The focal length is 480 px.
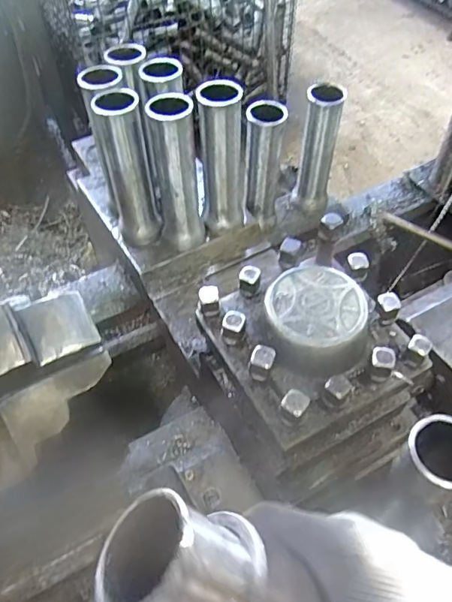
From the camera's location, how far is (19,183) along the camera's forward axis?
6.726 ft

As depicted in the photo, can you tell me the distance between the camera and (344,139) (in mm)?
2202

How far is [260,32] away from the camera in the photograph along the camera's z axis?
2059 mm

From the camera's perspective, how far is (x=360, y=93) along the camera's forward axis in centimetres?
236.7

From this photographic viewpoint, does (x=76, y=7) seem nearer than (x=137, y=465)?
No

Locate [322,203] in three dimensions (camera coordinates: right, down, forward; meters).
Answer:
(0.152, -0.153, 0.763)

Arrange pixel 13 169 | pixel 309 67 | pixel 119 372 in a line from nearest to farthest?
1. pixel 119 372
2. pixel 13 169
3. pixel 309 67

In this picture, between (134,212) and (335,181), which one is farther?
(335,181)

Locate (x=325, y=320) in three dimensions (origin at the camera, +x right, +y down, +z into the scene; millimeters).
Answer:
(78, 16, 381)

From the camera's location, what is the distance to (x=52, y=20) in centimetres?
195.0

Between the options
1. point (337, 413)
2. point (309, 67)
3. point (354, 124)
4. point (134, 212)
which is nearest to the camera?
point (337, 413)

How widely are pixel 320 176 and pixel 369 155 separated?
1626mm

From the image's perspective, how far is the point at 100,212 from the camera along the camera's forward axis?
27.40 inches

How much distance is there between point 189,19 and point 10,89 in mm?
807

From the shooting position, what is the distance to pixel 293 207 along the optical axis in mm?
767

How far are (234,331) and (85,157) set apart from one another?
1.709ft

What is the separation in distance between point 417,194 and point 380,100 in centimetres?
183.3

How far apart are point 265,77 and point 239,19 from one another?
0.300 metres

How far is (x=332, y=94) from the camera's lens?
2.084ft

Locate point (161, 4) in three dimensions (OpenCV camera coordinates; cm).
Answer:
(-24.3, -110.7, 181.0)

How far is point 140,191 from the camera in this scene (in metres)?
0.606

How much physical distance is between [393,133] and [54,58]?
1.539 meters

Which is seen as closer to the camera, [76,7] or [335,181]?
[76,7]
